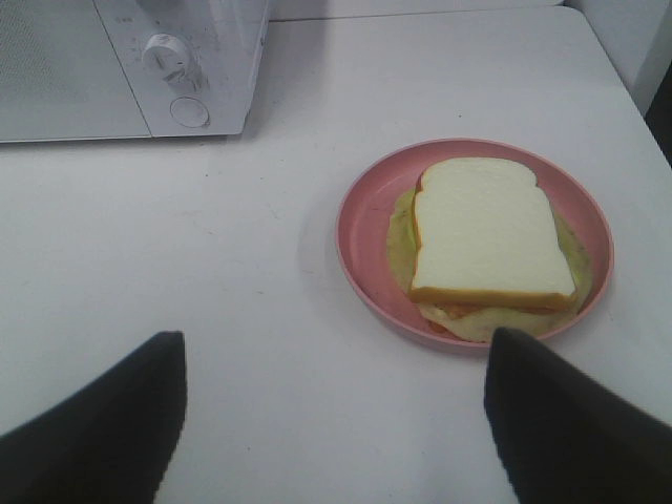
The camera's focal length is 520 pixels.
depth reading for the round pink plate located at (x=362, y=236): 44.4 cm
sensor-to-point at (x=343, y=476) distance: 33.1 cm
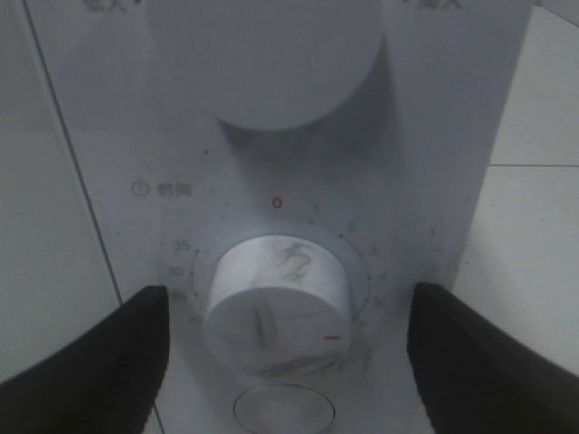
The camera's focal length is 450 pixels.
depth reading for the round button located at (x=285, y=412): 15.8 cm
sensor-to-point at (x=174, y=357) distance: 14.3 cm
